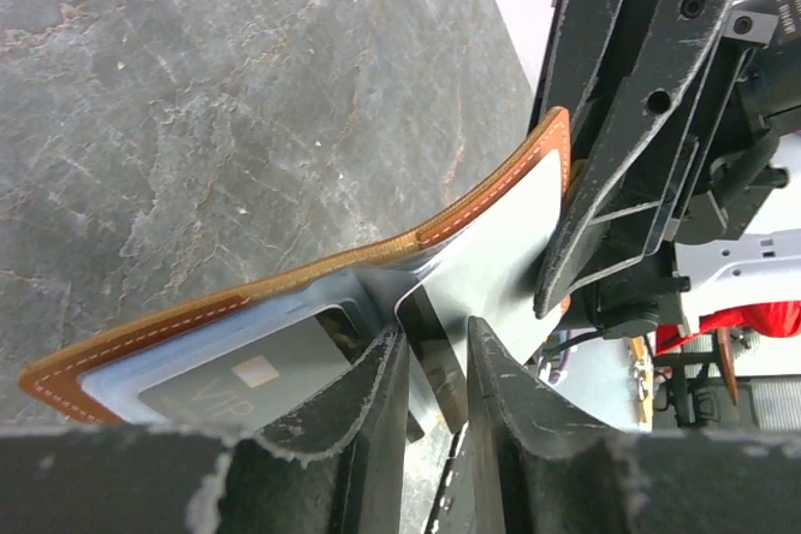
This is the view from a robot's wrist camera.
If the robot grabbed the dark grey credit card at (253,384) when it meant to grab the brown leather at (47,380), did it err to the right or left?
right
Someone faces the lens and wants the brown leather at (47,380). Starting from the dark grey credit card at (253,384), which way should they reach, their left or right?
right
